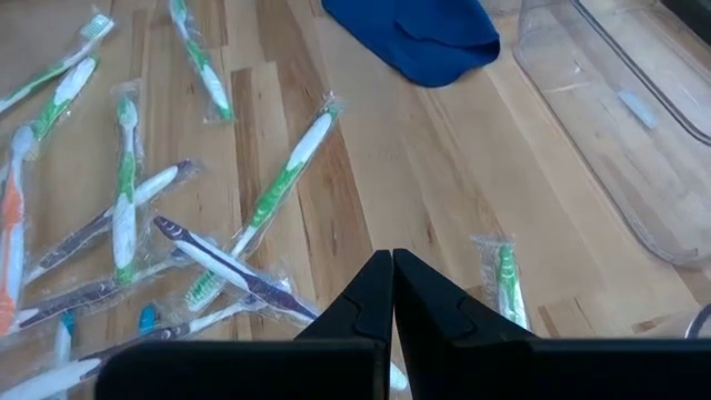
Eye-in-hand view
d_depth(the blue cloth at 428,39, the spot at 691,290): 11.9 centimetres
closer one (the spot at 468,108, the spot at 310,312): the spot at 310,312
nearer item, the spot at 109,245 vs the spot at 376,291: the spot at 376,291
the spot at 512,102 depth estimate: 29.0 centimetres
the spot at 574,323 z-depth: 20.7 centimetres
